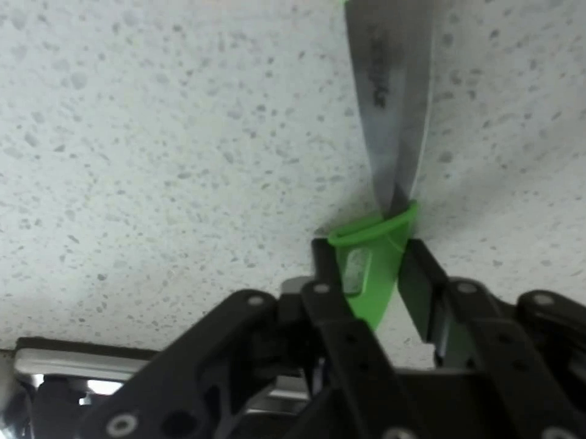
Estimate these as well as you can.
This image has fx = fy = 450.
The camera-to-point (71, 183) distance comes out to 15 cm.
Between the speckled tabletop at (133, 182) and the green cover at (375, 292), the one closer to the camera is the speckled tabletop.
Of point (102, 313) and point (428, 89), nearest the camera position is point (428, 89).
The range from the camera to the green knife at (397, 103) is 13 cm.
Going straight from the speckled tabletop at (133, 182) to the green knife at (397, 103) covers 9 cm.
